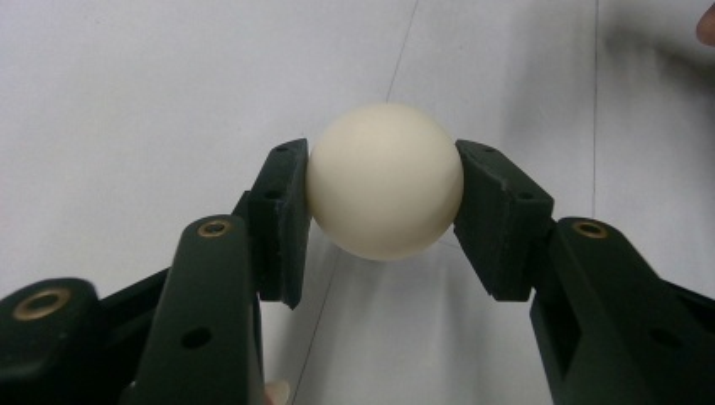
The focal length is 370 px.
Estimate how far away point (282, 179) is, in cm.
7.6
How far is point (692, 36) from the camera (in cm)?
19.7
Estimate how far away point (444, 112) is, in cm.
15.6
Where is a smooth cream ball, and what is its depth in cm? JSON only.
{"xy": [383, 178], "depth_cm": 7.1}
